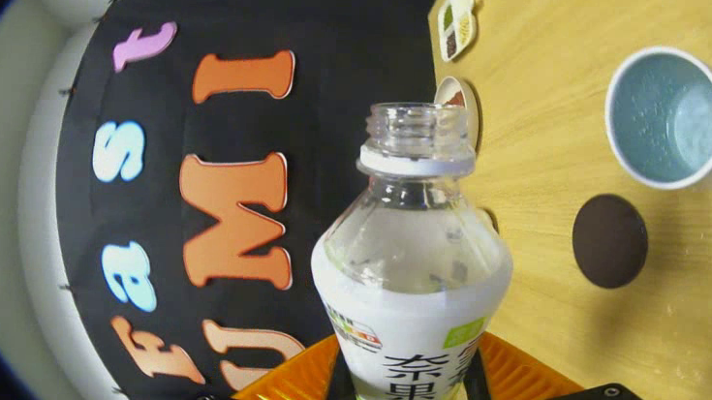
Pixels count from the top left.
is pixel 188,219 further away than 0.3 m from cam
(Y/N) Y
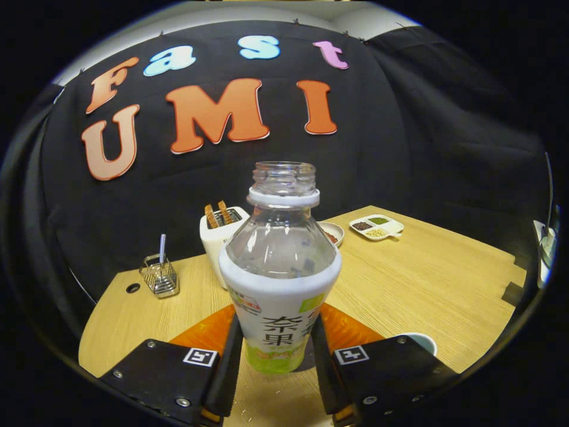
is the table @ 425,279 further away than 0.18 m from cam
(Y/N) Y
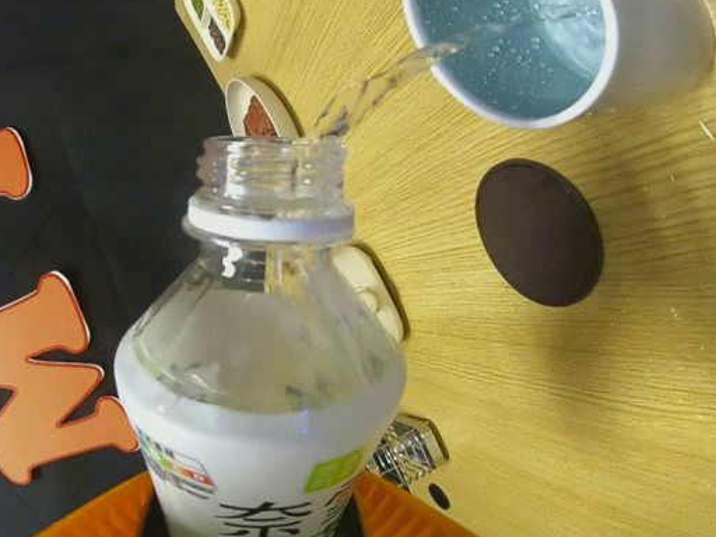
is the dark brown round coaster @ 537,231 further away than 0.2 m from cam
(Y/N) Y
